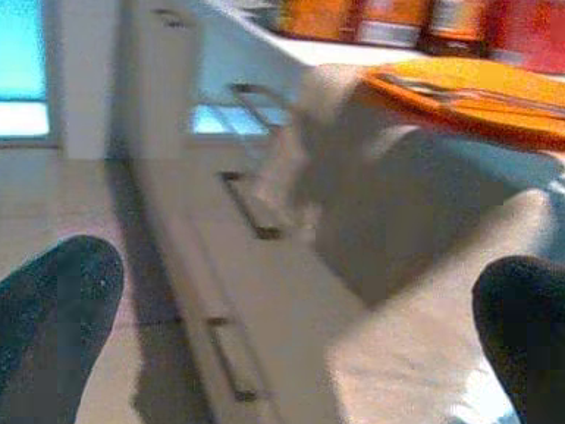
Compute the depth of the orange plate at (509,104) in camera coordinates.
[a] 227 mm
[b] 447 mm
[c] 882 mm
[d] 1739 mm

[b]

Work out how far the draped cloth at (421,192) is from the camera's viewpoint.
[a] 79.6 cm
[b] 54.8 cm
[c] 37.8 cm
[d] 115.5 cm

[c]

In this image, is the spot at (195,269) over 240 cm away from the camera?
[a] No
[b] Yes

[a]

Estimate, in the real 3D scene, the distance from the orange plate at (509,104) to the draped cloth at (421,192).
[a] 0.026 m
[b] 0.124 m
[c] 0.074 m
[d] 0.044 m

[b]

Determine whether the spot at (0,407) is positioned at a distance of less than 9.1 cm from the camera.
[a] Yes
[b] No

[a]

